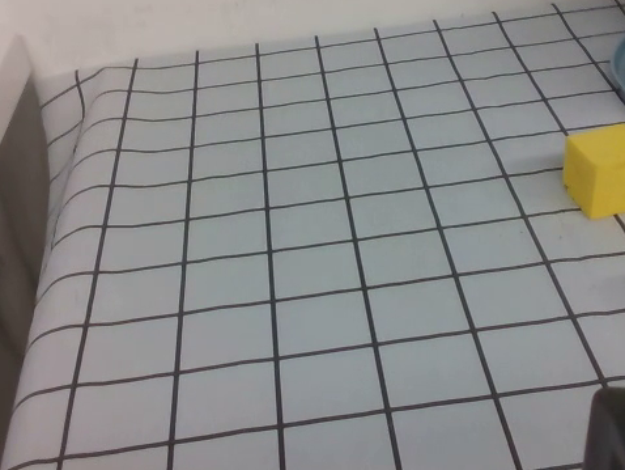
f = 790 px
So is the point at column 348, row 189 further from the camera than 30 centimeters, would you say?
yes
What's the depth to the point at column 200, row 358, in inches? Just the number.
16.7
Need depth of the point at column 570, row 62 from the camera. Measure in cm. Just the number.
64.1
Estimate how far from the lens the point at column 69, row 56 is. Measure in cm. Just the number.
71.8
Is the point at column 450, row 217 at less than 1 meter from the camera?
yes
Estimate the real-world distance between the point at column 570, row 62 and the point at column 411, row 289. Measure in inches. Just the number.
11.8
